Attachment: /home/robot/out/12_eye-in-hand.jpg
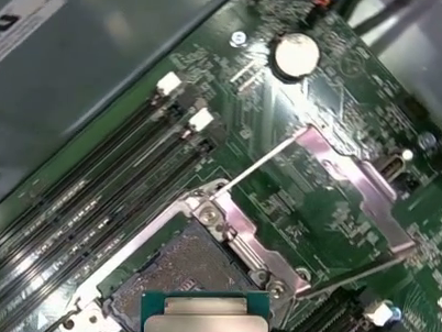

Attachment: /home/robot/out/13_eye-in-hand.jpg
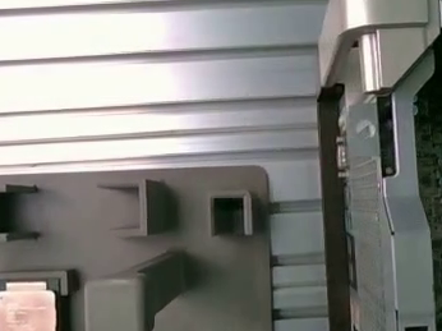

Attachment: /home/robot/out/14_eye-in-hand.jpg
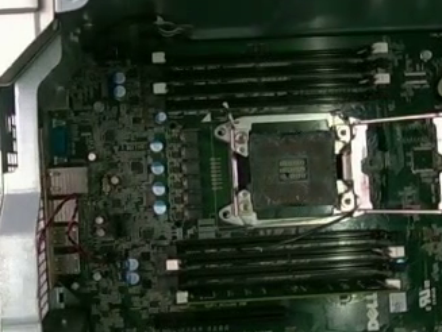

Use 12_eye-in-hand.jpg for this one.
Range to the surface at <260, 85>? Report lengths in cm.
20.6

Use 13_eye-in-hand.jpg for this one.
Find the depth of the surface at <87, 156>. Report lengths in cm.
40.0

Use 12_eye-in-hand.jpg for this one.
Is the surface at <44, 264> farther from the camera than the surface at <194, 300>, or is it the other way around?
surface at <44, 264>

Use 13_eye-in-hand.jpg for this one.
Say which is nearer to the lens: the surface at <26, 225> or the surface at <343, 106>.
surface at <343, 106>

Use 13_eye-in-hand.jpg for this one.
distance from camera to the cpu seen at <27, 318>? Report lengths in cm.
37.4

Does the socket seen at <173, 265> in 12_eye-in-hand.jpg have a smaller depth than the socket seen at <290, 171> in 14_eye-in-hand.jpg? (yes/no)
yes

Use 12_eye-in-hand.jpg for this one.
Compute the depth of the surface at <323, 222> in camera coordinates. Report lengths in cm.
20.8

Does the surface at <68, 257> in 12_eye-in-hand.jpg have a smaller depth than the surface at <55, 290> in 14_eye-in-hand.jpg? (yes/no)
yes

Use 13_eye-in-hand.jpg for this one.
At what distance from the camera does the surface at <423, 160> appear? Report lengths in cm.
34.8

